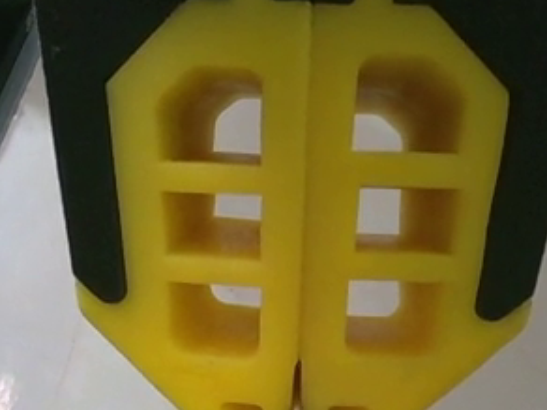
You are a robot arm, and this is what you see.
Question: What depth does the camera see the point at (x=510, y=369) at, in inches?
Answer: approximately 10.5 in

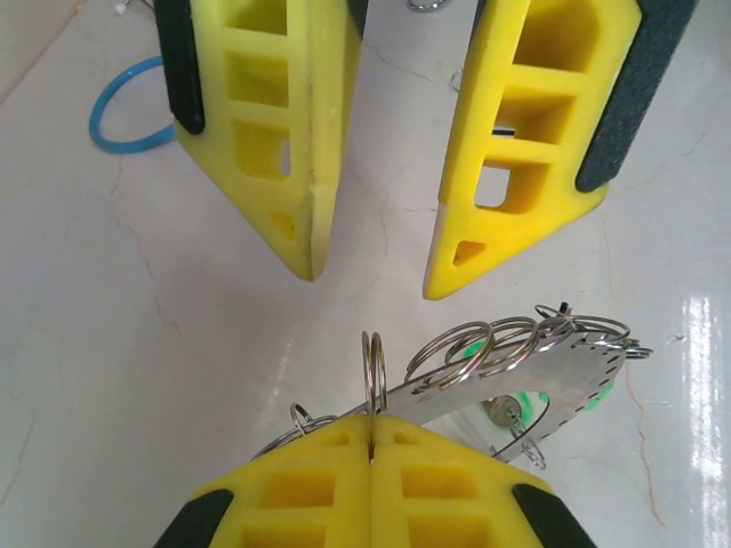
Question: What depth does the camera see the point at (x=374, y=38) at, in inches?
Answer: approximately 15.6 in

